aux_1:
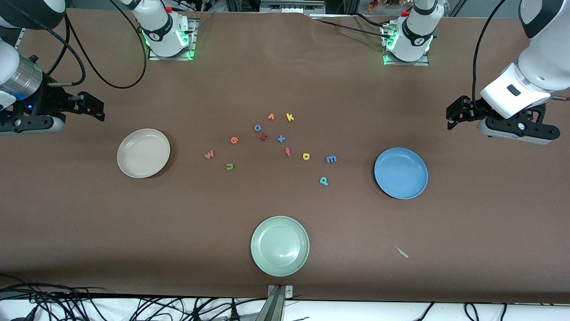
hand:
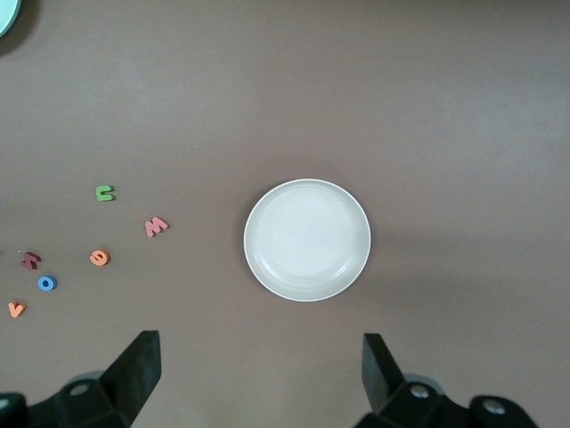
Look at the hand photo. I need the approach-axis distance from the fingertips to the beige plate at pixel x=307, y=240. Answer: ~393 mm
